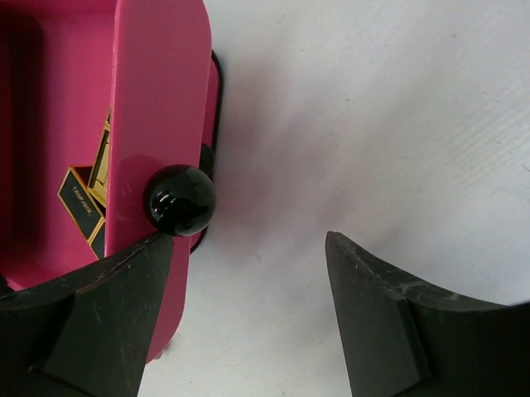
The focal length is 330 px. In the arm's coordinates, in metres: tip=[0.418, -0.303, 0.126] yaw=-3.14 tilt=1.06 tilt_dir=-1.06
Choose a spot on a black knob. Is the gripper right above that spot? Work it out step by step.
Black knob: at (179, 193)
Where the gripper would land: (347, 224)
Error right in the image ≈ -0.008 m
Error up in the image ≈ 0.020 m
Image right, in the arm's axes = (cos(yaw), sin(yaw)) = (cos(-3.14), sin(-3.14)) = (-1.000, -0.002)
Image up, in the arm's axes = (-sin(yaw), cos(yaw)) = (0.002, -1.000)
Move = error right × image right + error up × image up = -0.008 × (-1.000, -0.002) + 0.020 × (0.002, -1.000) = (0.008, -0.020) m
Target = tip + move = (0.418, -0.303) + (0.008, -0.020) = (0.426, -0.323) m
Distance to move = √(0.008² + (-0.020)²) = 0.022 m
Lined up (within 0.02 m)? 0.022 ≥ 0.02, so no
